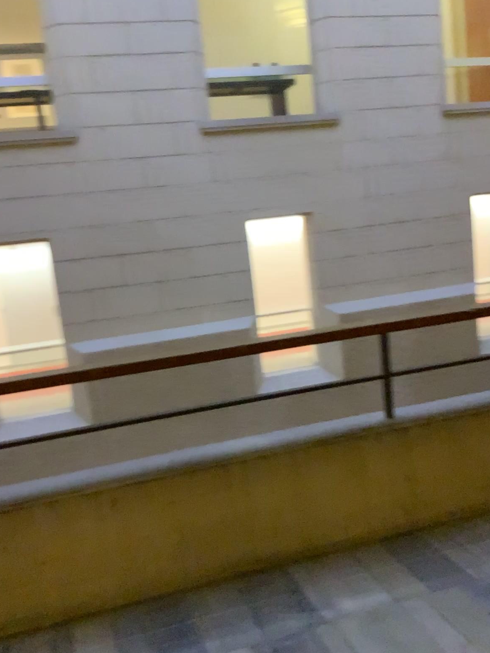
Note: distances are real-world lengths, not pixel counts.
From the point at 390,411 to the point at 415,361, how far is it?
26cm

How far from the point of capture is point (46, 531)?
2.51 meters

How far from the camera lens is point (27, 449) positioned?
105 inches

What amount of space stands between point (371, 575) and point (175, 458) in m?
0.88

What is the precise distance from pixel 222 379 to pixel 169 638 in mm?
987

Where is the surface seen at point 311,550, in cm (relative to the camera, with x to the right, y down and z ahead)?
(28, 94, 282)

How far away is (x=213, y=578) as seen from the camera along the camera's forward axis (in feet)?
8.78

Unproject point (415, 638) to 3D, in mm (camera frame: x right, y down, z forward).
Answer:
(550, 1010, 2155)

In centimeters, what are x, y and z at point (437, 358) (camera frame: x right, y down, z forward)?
(88, 15, 309)

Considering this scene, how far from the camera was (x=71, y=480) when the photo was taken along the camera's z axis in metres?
2.56

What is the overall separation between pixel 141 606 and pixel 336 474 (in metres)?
0.95

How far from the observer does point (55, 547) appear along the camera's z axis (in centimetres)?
252

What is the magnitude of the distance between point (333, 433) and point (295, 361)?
35cm

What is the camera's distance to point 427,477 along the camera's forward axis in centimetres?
298

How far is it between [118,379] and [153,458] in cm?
34

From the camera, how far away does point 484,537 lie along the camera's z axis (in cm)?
273

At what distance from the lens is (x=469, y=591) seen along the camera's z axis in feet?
7.79

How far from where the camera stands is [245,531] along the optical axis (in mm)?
2749
